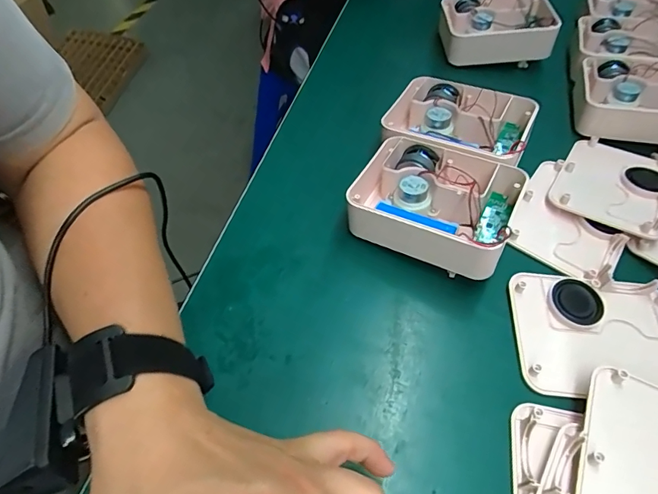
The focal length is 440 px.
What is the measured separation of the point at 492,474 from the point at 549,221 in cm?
22.9

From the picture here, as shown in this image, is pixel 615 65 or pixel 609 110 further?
pixel 615 65

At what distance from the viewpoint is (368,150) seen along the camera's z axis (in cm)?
43.1

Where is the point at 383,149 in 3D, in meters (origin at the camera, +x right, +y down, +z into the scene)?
(0.049, -0.088, 0.397)

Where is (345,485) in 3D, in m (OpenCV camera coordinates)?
(0.008, 0.112, 0.208)

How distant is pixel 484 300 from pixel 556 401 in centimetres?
8.5

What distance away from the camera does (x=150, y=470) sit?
0.595 feet

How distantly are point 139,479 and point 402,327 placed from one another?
204 millimetres

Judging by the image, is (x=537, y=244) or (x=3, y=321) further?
(x=537, y=244)

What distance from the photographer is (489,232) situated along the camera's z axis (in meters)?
0.348

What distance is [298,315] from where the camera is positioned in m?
0.336

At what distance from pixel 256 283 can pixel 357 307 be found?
82mm

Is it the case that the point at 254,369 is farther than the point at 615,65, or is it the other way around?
the point at 615,65

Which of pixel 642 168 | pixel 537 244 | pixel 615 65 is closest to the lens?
pixel 537 244

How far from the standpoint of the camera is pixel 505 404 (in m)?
0.297

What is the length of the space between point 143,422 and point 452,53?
526 mm

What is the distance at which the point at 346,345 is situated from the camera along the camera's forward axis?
1.060 feet

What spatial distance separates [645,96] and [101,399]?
0.559m

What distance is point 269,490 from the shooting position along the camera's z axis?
7.06 inches

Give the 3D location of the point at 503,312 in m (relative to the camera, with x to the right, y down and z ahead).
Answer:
(0.136, 0.052, 0.341)

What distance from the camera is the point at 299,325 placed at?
33.1 cm

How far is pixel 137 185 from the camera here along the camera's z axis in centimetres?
29.6

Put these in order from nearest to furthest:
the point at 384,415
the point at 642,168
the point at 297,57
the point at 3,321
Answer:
the point at 3,321 → the point at 384,415 → the point at 642,168 → the point at 297,57
